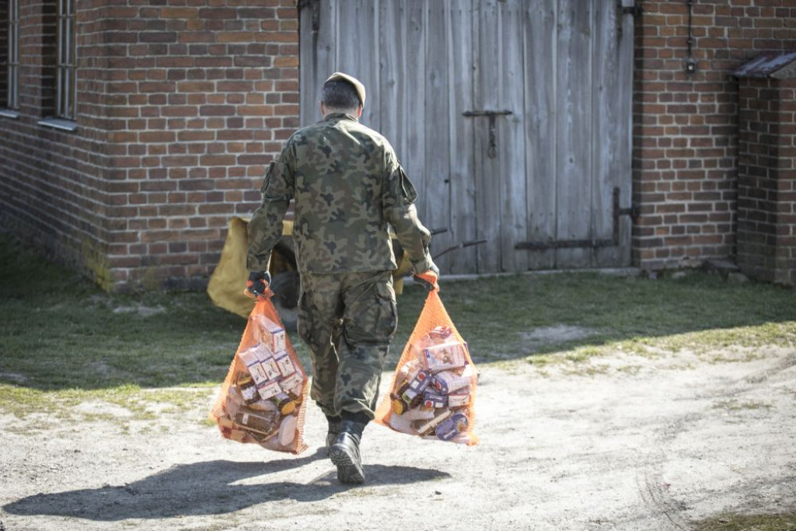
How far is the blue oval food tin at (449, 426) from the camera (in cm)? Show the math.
Edge pixels: (436, 437), (467, 417)
True span: about 17.2 cm
Apparent span = sqrt((467 - 436)^2 + (437 - 417)^2) = 37 px
Focal length: about 1260 px
Depth = focal length * true span / apparent span = 1260 * 17.2 / 37 = 585.7 cm
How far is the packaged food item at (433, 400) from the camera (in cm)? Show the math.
Edge pixels: (423, 399), (447, 399)
True span: about 11.4 cm
Apparent span = 447 - 423 = 24 px
Depth = focal length * true span / apparent span = 1260 * 11.4 / 24 = 598.5 cm
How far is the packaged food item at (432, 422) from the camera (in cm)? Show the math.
Edge pixels: (410, 432), (453, 413)
True span: about 22.0 cm
Apparent span = sqrt((453 - 410)^2 + (432 - 413)^2) = 47 px
Depth = focal length * true span / apparent span = 1260 * 22.0 / 47 = 589.8 cm
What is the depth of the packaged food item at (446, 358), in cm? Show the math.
Edge pixels: (422, 362), (465, 353)
True span: about 20.5 cm
Apparent span = sqrt((465 - 422)^2 + (362 - 353)^2) = 44 px
Depth = focal length * true span / apparent span = 1260 * 20.5 / 44 = 587.0 cm
